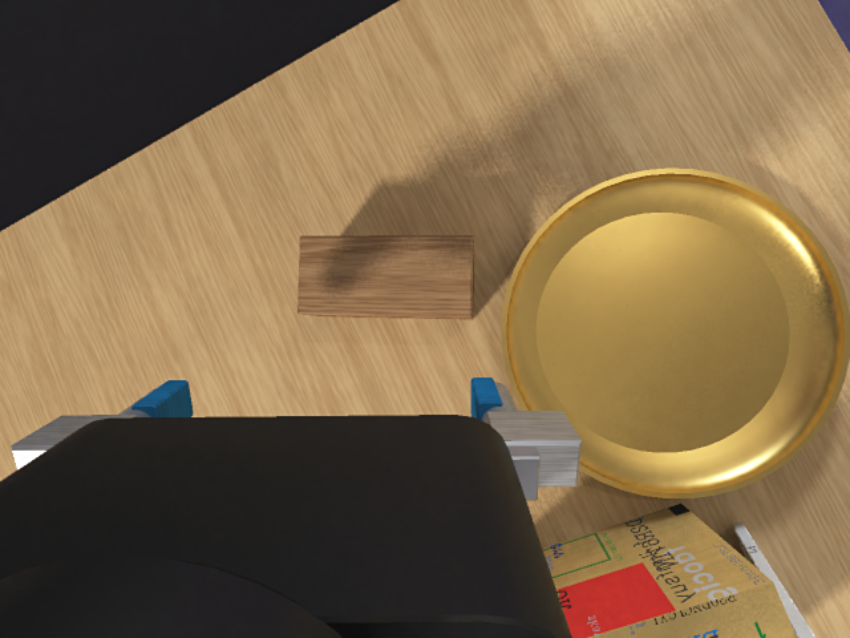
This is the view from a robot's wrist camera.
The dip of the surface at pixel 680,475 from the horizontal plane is 30 degrees.
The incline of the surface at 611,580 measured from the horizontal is 90 degrees.
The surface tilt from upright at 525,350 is 66 degrees.
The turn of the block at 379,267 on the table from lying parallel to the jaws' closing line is 2 degrees.
